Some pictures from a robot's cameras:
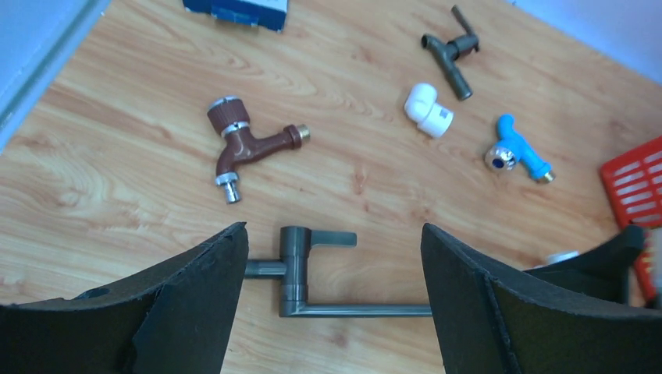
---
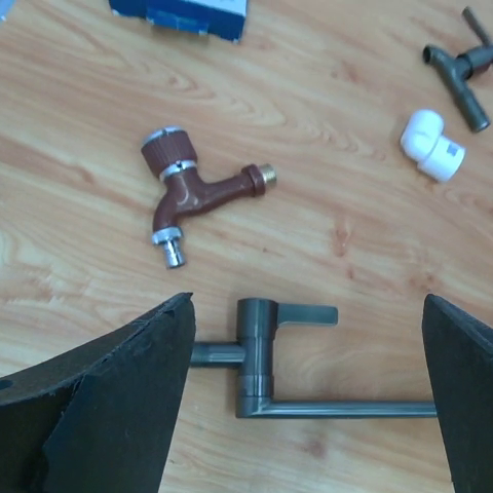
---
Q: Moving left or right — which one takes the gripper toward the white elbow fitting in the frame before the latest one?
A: right
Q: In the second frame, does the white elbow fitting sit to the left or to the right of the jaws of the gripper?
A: right
